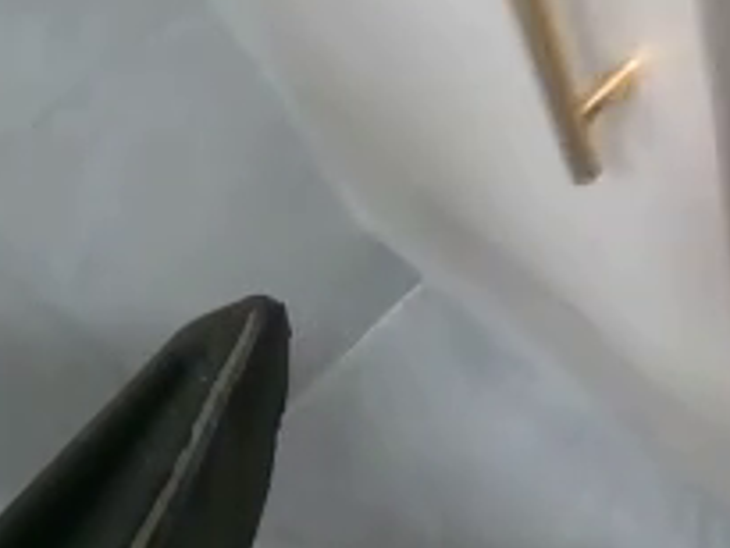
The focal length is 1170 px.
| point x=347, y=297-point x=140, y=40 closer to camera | point x=140, y=40 |
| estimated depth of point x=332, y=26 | 64.5 centimeters |
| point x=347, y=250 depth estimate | 100.1 centimeters |
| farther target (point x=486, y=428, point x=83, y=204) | point x=486, y=428 |
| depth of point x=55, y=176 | 81.0 centimeters |
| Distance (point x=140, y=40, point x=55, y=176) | 10.3 centimeters |
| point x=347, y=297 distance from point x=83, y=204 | 26.7 centimeters |
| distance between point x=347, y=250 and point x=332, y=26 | 37.3 centimeters |
